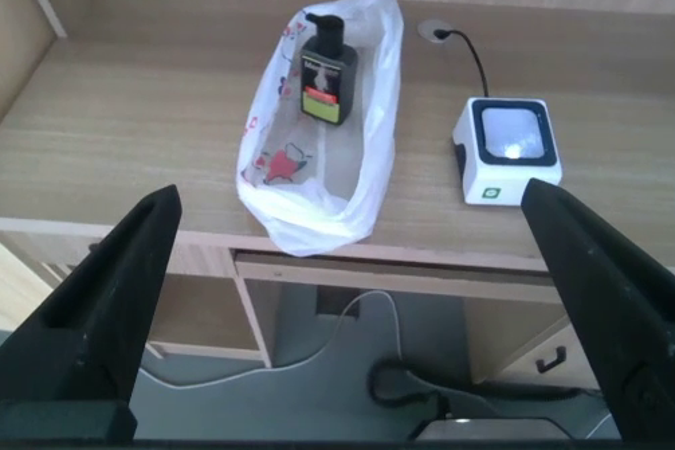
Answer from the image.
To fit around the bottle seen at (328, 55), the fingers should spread 6.4 centimetres.
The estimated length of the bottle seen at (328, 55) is 12.7 centimetres.
